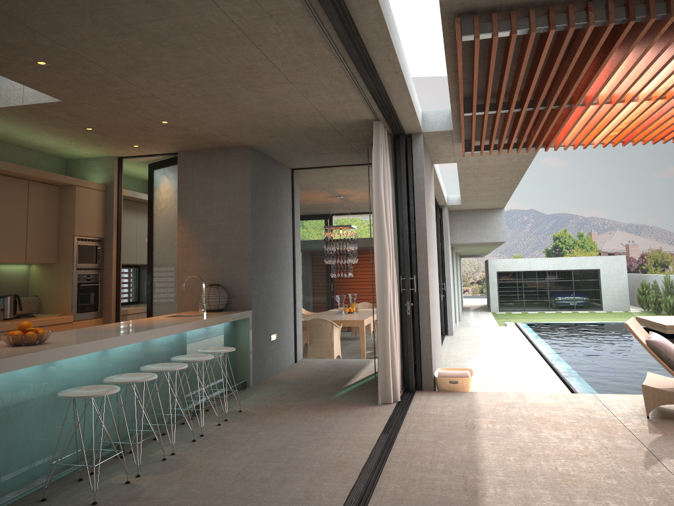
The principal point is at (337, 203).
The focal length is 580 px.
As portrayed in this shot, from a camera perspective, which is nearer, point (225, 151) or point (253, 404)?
point (253, 404)

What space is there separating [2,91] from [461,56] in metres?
4.26

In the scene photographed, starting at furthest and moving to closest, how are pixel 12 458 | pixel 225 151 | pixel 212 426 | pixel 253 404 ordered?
pixel 225 151, pixel 253 404, pixel 212 426, pixel 12 458

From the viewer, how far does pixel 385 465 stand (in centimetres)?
409

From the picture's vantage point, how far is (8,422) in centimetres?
354

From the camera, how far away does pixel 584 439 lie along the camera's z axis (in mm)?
4567

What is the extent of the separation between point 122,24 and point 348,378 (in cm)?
515

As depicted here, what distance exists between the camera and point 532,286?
1204 inches

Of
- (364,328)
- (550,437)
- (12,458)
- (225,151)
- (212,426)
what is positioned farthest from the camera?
(364,328)

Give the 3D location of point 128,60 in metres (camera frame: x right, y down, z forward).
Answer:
(-1.56, -1.07, 4.35)

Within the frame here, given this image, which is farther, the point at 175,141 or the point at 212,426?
the point at 175,141

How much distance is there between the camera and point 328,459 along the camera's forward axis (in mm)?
4192

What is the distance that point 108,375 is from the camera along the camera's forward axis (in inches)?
178

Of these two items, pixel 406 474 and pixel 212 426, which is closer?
pixel 406 474

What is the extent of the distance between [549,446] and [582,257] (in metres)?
27.9

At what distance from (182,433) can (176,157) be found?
156 inches

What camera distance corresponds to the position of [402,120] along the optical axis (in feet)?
20.8

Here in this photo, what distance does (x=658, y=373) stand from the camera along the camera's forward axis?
882 cm

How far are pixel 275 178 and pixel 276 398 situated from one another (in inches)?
124

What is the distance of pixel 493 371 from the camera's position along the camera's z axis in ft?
30.6

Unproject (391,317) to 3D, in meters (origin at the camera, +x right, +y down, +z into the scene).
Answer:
(0.57, 1.19, 6.08)

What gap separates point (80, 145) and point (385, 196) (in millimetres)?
3796

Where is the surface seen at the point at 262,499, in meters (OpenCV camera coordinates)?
(-0.44, 1.77, 3.49)
